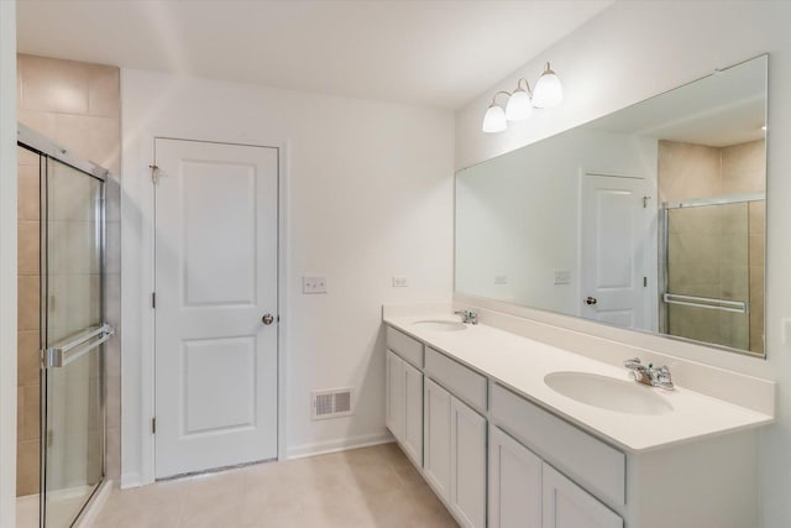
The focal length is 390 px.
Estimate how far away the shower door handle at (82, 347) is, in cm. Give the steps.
Edge pixels: (42, 364), (114, 328)
Physical size ≈ 37.9 cm
Size in pixels = √((114 - 42)² + (364 - 328)²) = 80 px
Depth = focal length · physical size / size in pixels = 390 · 37.9 / 80 = 184.8 cm
